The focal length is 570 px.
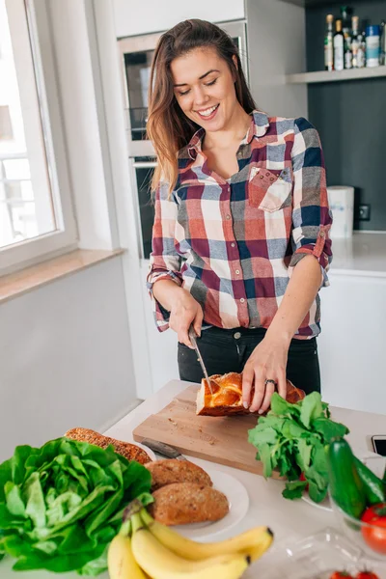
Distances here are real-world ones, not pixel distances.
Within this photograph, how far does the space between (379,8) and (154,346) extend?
1.72 m

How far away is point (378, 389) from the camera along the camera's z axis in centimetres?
218

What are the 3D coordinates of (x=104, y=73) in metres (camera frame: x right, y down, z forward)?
(-0.37, -0.90, 2.38)

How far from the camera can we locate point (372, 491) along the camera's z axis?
0.78 meters

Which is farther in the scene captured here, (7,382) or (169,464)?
(7,382)

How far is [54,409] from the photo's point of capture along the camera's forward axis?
2.32 m

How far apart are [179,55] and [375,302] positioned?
3.93 feet

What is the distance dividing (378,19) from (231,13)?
0.69 metres

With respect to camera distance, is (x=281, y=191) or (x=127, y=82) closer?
(x=281, y=191)

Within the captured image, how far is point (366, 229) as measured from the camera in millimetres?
2631

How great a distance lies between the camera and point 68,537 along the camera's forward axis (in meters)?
0.76

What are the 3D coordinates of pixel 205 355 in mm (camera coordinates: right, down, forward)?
(32, 177, 1525)

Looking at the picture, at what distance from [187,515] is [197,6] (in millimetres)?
1858

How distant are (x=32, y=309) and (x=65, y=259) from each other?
0.40m

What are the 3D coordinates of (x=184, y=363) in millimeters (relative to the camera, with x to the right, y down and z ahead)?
(-22, 199, 1539)

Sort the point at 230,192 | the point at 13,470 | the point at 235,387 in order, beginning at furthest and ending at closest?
the point at 230,192 > the point at 235,387 > the point at 13,470

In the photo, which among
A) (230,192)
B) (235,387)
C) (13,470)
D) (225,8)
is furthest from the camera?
(225,8)

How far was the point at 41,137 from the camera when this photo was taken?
2.45 metres

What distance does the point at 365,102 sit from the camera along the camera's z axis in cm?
248

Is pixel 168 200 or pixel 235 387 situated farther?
pixel 168 200

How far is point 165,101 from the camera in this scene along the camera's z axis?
1.38 metres

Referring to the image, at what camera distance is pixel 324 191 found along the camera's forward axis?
1.31m

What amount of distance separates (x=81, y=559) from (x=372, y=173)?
2198 mm
